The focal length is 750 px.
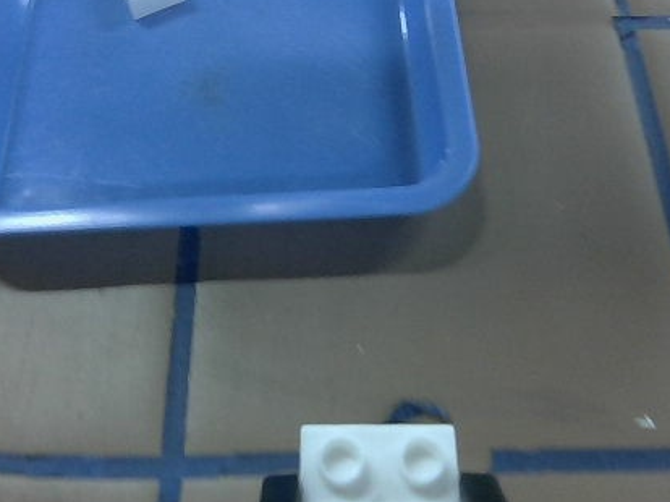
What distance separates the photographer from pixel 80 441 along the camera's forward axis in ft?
1.07

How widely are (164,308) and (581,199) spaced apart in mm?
211

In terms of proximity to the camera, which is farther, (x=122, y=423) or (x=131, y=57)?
(x=131, y=57)

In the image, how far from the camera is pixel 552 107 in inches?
15.86

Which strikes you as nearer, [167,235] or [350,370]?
[350,370]

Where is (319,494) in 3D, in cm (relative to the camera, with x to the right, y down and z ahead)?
(-0.3, 4.7, 14.7)

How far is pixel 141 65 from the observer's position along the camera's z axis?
42.3 centimetres

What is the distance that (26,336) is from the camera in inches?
13.71

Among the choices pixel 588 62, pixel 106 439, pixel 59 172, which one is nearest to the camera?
pixel 106 439

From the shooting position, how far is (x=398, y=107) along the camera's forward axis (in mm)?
405

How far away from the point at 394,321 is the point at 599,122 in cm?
15.8

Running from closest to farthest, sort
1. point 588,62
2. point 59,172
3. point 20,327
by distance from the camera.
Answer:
1. point 20,327
2. point 59,172
3. point 588,62

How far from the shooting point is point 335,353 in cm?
34.1

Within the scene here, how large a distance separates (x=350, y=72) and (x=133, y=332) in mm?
184

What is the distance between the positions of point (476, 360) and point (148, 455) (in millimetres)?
150

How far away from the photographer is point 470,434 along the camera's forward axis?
0.32m

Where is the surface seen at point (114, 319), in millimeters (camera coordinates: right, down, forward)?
(-103, 32, 351)

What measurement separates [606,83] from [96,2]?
0.975ft

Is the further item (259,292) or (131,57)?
(131,57)

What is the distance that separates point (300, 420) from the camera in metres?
0.33

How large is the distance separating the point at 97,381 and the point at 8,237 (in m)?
0.09

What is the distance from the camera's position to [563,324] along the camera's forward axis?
1.133ft

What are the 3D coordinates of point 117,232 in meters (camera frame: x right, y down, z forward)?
(-0.108, -0.009, 0.373)
